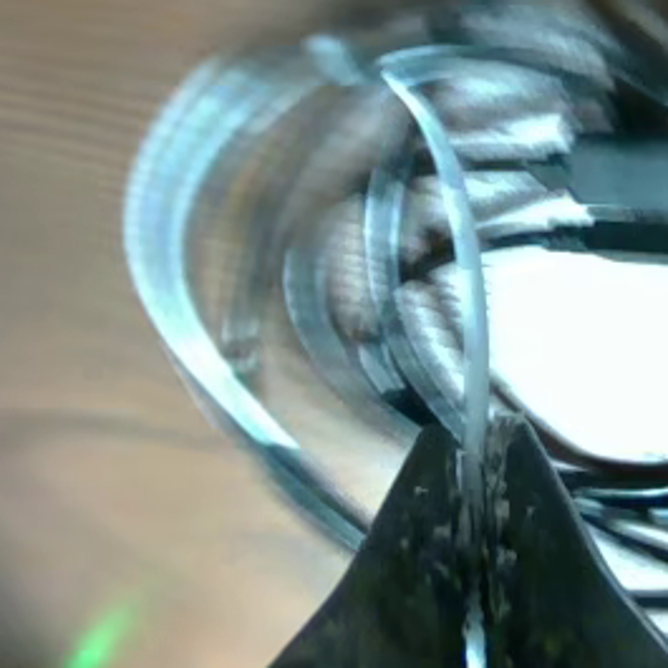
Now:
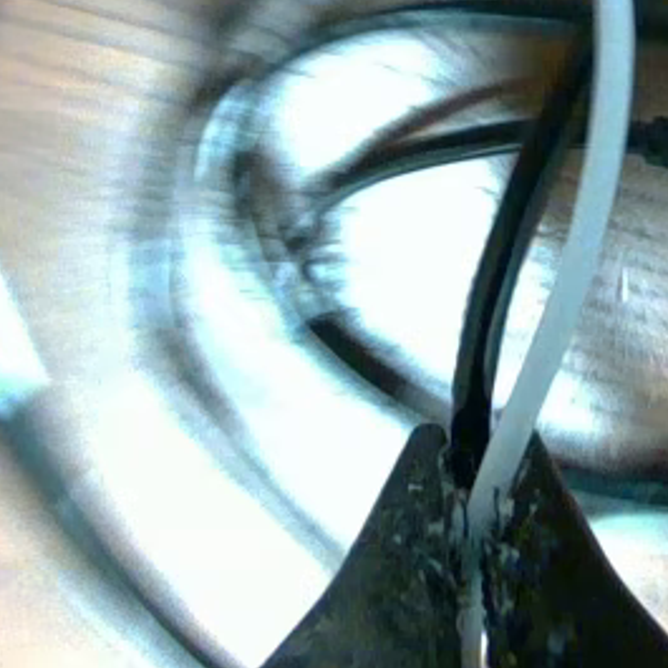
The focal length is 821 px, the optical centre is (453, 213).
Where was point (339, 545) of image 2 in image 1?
hidden
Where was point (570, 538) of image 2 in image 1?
on the gripper
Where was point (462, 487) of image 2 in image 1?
on the gripper
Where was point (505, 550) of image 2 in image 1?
on the gripper
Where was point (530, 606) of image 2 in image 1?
on the gripper
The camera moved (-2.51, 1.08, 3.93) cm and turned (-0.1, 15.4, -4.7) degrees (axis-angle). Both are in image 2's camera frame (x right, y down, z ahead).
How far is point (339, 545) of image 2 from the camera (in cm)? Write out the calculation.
Same point in image 1: hidden, so can't triangulate
Depth ≈ 14.7 cm
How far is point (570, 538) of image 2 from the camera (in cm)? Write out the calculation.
Same point in image 1: it moves with the camera, so can't triangulate
Depth ≈ 6.9 cm
